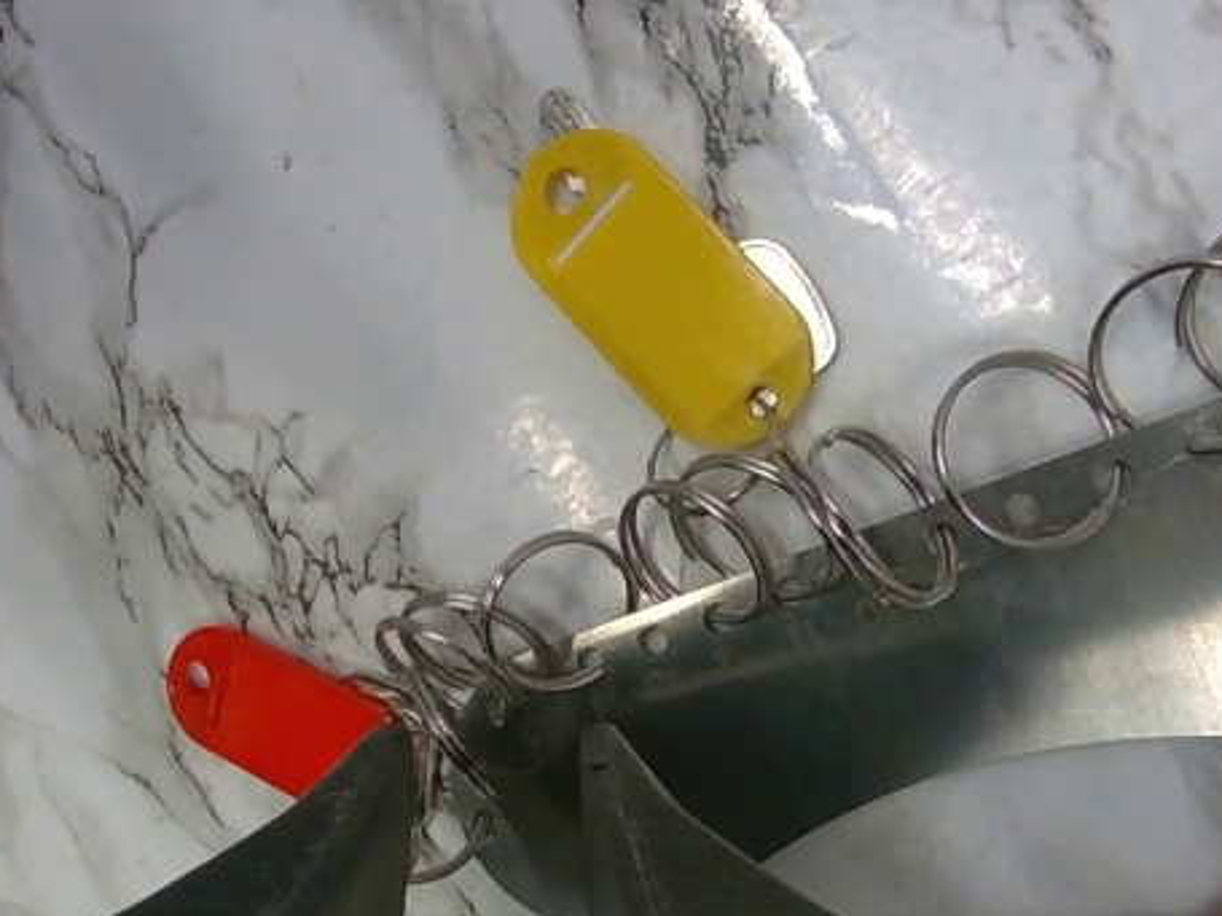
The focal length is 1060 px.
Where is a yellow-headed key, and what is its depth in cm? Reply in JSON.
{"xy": [611, 232], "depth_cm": 13.8}
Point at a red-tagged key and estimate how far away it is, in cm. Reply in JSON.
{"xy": [275, 715], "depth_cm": 17.6}
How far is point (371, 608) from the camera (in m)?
0.17
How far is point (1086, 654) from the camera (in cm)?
12.8
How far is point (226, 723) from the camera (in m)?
0.18
